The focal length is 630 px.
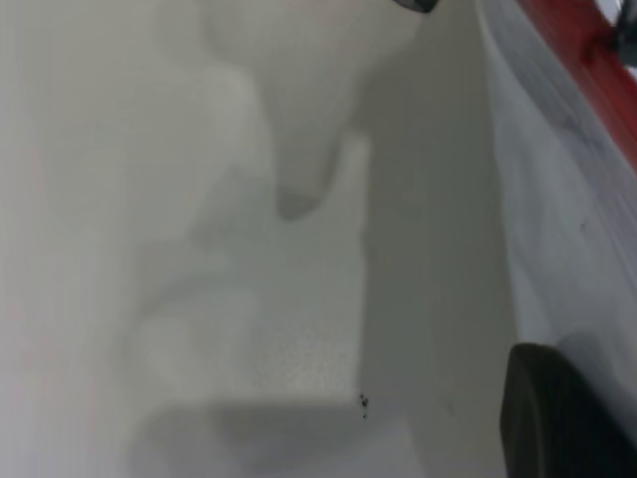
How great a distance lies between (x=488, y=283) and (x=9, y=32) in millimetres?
200

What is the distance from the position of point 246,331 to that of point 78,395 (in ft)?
0.19

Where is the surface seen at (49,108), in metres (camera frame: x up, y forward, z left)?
(0.048, 0.234, 0.098)

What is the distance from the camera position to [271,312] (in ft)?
0.69

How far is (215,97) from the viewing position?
24.1 cm

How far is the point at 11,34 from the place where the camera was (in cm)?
24.0

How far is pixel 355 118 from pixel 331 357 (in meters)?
0.09

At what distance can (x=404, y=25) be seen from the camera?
0.26 meters

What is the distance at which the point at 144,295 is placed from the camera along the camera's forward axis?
0.713 feet

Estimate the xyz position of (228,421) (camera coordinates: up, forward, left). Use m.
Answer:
(-0.060, 0.207, 0.030)

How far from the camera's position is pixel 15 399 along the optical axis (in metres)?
0.20

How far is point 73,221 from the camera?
222mm

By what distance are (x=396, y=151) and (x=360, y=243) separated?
0.04 meters

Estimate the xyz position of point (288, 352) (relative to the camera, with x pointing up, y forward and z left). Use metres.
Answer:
(-0.038, 0.208, 0.010)

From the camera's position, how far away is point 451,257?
224mm

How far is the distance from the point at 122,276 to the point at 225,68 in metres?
0.09

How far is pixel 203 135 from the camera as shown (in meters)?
0.24

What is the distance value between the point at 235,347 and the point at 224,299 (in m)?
0.02
